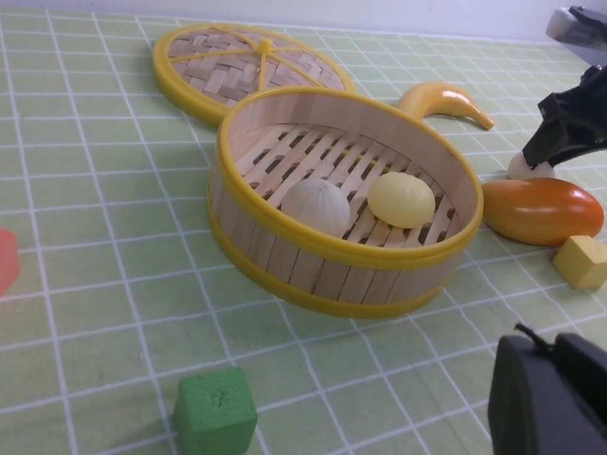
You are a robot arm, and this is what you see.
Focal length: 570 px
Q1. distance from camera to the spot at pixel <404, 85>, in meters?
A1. Maybe 0.739 meters.

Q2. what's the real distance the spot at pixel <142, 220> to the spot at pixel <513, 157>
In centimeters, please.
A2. About 40.6 centimeters apart.

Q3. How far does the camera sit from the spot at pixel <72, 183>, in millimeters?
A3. Roughly 438 millimeters.

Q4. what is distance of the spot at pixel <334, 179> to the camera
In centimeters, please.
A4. The camera is 48.8 centimeters from the spot at pixel <334, 179>.

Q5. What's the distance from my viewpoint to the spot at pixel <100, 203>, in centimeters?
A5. About 43.0 centimeters.

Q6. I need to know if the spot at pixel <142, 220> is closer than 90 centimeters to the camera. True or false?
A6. True

